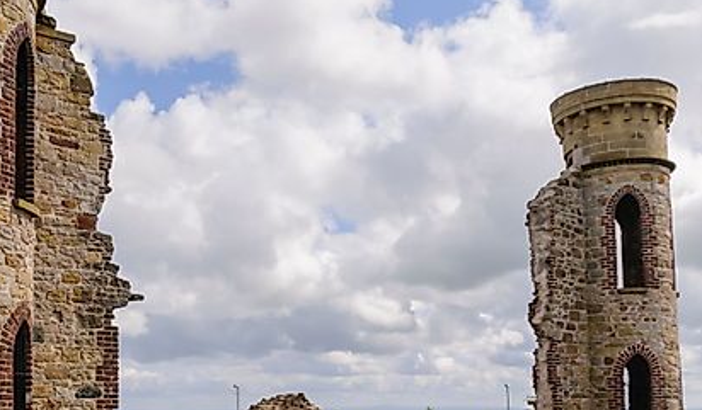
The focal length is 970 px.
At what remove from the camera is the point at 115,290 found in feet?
46.7

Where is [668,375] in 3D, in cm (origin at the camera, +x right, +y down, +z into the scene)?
(698, 378, 2219)

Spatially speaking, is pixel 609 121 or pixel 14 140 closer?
pixel 14 140

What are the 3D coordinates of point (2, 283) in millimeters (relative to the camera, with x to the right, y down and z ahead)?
(-4272, 963, 11579)

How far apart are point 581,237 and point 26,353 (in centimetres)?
1370

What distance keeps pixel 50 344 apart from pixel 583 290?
42.1ft

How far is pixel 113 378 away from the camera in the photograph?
1398cm

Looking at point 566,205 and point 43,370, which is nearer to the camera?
point 43,370

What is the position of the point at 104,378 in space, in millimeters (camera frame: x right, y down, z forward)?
(-3606, 2550, 13941)

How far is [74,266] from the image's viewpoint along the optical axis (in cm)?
1391

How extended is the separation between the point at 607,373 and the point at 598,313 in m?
1.31

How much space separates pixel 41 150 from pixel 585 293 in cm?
1314

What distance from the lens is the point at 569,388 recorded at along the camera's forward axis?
21.6 m

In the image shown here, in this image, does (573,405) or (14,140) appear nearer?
(14,140)

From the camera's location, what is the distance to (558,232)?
21864 mm

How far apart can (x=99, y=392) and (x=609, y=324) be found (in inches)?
486

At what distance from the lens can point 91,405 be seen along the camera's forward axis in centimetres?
1370

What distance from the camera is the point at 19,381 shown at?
1260cm

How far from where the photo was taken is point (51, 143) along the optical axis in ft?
45.6

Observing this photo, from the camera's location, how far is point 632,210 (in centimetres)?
2318

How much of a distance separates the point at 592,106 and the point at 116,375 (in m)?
13.2
